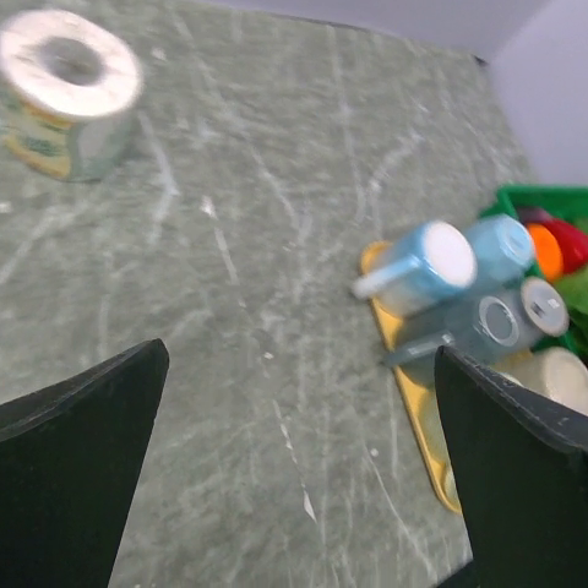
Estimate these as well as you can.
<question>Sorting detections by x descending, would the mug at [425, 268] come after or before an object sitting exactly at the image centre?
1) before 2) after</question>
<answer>1)</answer>
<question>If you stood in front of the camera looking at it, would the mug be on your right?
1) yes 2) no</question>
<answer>2)</answer>
